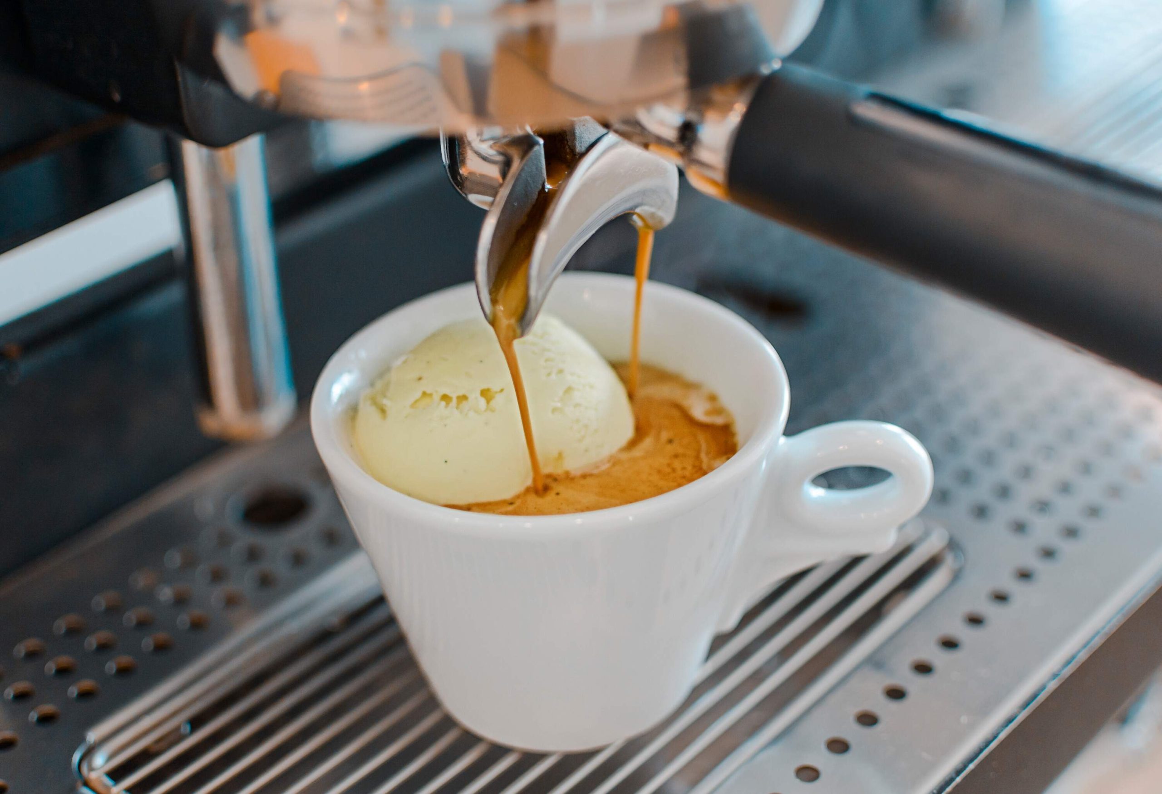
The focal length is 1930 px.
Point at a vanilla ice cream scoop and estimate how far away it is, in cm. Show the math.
Position in the image: (481, 415)
Opposite edges: (353, 436), (623, 390)
Span in pixels = √((623 - 353)² + (436 - 390)²) = 274 px
Real span ≈ 5.0 cm
Distance = focal length · real span / span in pixels = 1930 · 5.0 / 274 = 35.2 cm
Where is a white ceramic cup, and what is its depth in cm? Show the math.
Position in the image: (613, 567)
Opposite edges: (385, 591), (919, 446)
Span in pixels = √((919 - 385)² + (591 - 446)²) = 553 px
Real span ≈ 10.3 cm
Distance = focal length · real span / span in pixels = 1930 · 10.3 / 553 = 35.9 cm
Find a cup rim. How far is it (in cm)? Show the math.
Position in the image: (558, 521)
Opposite edges: (317, 448), (788, 409)
Span in pixels = √((788 - 317)² + (448 - 409)²) = 473 px
Real span ≈ 8.3 cm
Distance = focal length · real span / span in pixels = 1930 · 8.3 / 473 = 33.9 cm
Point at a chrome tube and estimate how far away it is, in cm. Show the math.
Position in the image: (233, 291)
Opposite edges: (218, 149), (252, 440)
Span in pixels = √((252 - 218)² + (440 - 149)²) = 293 px
Real span ≈ 5.6 cm
Distance = focal length · real span / span in pixels = 1930 · 5.6 / 293 = 36.9 cm
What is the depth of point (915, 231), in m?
0.303
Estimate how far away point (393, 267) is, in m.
0.469
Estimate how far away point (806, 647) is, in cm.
38.4
